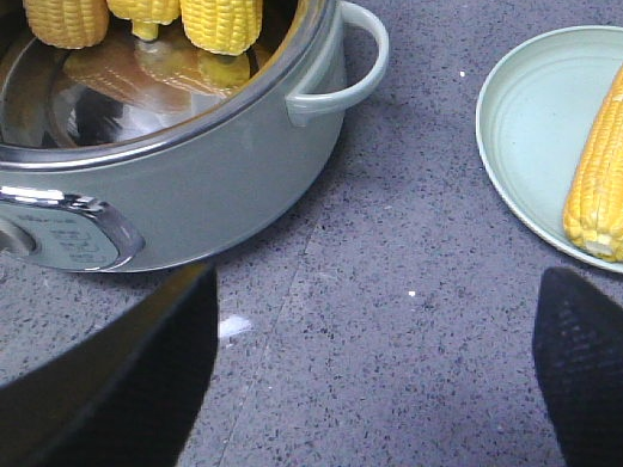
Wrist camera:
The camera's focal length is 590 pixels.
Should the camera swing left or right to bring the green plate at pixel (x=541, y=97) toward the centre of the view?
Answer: Right
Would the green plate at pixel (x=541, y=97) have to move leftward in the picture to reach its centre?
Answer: Yes
